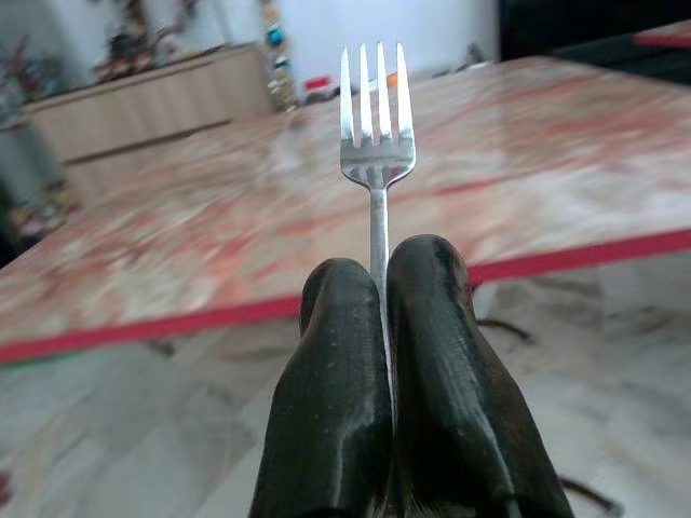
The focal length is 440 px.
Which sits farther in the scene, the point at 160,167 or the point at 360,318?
the point at 160,167

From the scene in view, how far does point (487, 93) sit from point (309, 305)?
0.807 m

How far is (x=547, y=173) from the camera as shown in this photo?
0.421 m

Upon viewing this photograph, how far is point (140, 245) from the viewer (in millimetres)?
501

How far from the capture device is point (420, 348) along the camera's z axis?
0.217ft

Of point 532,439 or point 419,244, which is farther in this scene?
point 419,244

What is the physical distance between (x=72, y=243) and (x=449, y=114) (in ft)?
1.929

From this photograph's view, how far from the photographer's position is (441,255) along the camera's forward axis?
0.093 m

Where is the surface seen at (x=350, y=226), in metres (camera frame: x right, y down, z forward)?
(-0.002, -0.035, 0.418)

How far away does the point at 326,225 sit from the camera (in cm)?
43.3

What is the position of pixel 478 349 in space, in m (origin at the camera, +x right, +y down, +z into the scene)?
(0.019, 0.013, 0.066)

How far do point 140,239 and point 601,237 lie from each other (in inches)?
19.06

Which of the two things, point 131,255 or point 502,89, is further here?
point 502,89

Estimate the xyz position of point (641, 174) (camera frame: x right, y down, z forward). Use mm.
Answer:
(251, -77, 375)

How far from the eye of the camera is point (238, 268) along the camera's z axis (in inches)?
15.49

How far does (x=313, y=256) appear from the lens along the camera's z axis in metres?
0.379

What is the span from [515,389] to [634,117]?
57.4 centimetres

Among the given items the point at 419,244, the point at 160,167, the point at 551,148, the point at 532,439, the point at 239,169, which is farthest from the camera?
the point at 160,167

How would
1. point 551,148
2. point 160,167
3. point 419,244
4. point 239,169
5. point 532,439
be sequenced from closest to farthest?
point 532,439 → point 419,244 → point 551,148 → point 239,169 → point 160,167

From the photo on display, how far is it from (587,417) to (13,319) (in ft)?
3.459

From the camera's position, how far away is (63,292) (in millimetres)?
434

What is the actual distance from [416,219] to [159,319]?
0.772 feet

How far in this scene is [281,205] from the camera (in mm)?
511
